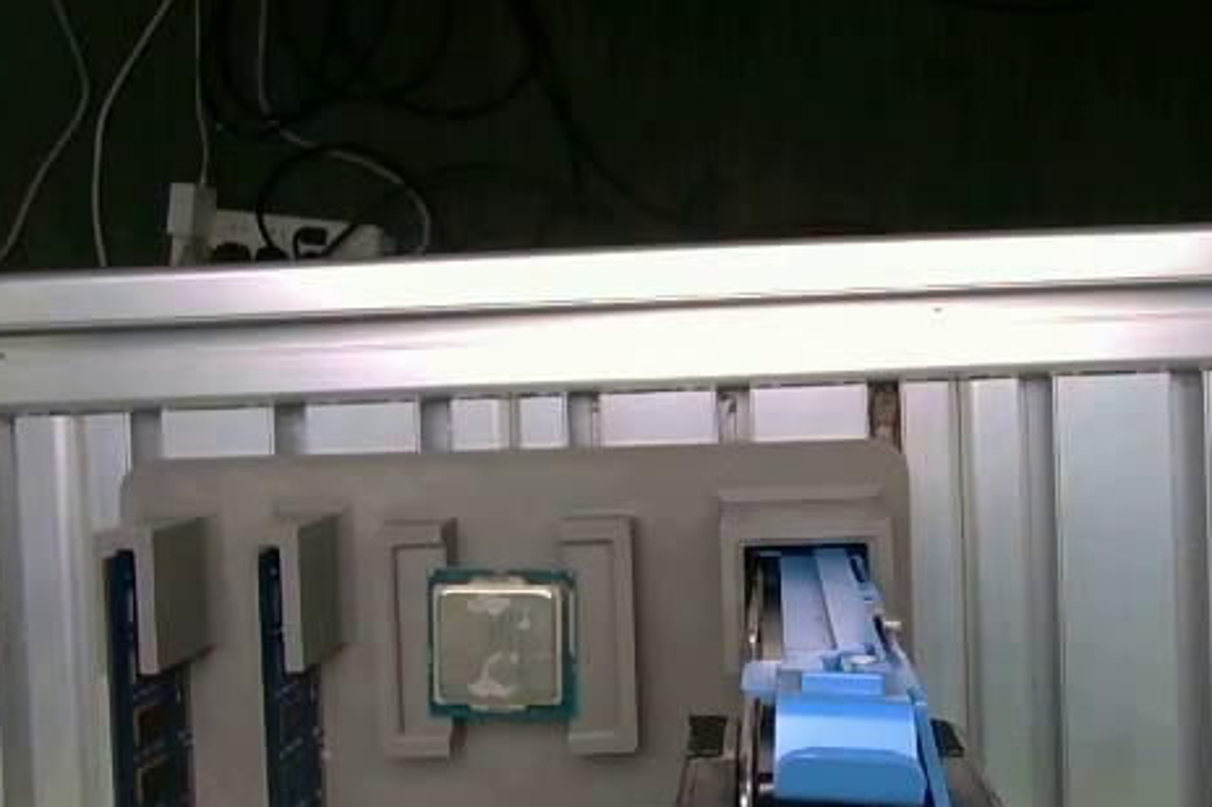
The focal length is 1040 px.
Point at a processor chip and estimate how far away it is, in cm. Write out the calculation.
Location: (500, 641)
Opposite edges: (429, 645), (573, 645)
Apparent size = 573 − 429 = 144 px
Actual size ≈ 3.6 cm
Depth = focal length × actual size / apparent size = 1040 × 3.6 / 144 = 26.0 cm
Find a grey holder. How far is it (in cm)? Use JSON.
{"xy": [633, 507], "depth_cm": 26.7}
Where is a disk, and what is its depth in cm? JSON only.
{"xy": [826, 729], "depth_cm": 12.3}
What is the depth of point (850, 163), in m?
1.10
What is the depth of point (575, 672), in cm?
25.9
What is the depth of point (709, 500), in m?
0.27
